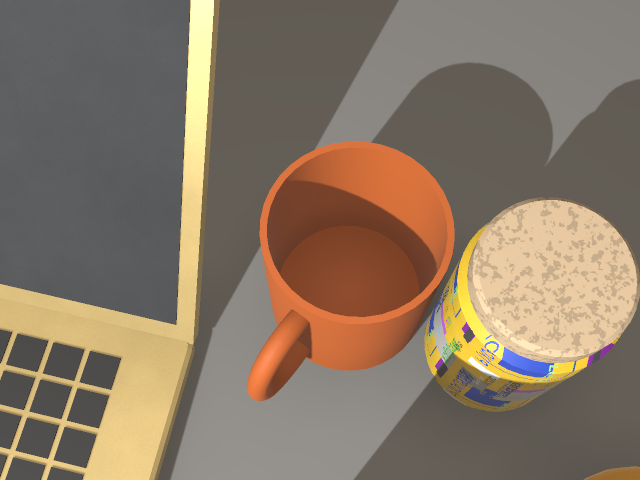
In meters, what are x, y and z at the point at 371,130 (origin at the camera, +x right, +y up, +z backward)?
(0.029, 0.062, -0.466)

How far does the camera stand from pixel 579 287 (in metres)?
0.301

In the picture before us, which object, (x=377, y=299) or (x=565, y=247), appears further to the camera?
(x=377, y=299)

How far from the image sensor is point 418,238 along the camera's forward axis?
401mm

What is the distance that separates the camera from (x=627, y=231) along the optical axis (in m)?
0.446

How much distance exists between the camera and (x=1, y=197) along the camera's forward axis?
1.238 ft

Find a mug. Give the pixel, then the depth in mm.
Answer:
(349, 259), 435 mm

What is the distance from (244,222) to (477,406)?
156 millimetres

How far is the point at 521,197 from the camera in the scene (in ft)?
1.484

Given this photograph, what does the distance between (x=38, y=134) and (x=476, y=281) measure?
19.6cm

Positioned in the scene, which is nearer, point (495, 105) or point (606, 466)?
point (606, 466)

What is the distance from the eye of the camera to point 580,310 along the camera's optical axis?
298 mm

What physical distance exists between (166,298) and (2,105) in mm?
115

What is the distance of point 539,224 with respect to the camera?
1.014 feet

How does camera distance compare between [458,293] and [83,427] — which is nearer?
[458,293]

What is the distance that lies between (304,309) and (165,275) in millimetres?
88

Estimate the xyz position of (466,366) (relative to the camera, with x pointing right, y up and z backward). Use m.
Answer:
(0.063, -0.054, -0.351)

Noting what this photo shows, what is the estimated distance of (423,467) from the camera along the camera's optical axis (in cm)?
40.3
